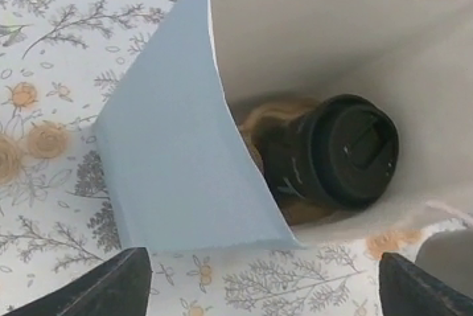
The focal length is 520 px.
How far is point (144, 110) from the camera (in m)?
0.291
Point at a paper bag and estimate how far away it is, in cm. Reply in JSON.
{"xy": [284, 11], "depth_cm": 27.9}
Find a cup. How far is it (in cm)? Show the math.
Location: (332, 158)
Edges: (314, 109), (351, 209)
Size in pixels = √((351 - 314)² + (209 - 109)²) = 107 px
Real size ≈ 7.9 cm
Depth = focal length × real size / size in pixels = 520 × 7.9 / 107 = 38.4 cm
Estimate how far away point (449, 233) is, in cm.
55.6
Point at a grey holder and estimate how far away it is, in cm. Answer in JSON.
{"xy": [457, 257], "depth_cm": 51.2}
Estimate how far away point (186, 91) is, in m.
0.231
